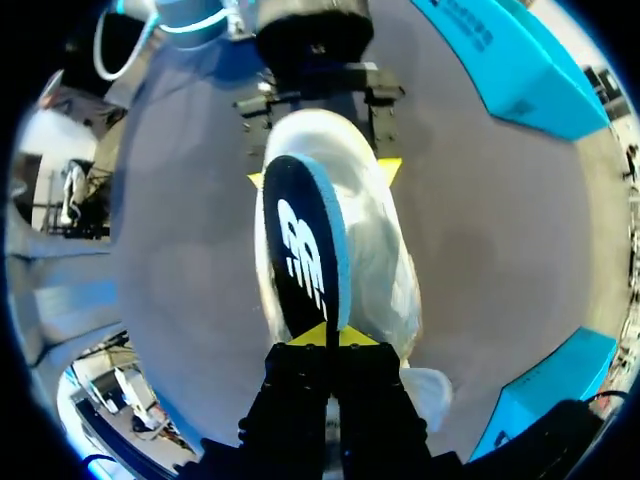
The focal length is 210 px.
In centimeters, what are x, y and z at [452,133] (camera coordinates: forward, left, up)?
(19.1, -13.8, 13.1)

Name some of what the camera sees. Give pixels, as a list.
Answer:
- thin insole (305, 255)

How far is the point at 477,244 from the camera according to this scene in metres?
0.195

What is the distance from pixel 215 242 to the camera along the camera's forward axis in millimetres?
206

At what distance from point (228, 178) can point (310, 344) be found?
0.196 meters

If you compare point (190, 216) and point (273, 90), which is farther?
point (190, 216)

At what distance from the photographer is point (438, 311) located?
0.199 m

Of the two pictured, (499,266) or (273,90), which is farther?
(499,266)

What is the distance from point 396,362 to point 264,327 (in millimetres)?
171

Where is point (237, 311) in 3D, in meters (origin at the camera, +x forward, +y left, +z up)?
(0.207, 0.106, -0.072)

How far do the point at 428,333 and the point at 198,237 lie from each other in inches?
11.02

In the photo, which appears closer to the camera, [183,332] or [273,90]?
[273,90]

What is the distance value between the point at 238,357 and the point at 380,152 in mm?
262

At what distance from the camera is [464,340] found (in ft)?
0.651

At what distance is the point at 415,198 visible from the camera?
0.645 ft

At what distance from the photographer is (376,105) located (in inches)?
5.32

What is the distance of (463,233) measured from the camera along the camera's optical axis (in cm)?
19.5

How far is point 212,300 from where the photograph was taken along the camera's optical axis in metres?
0.208
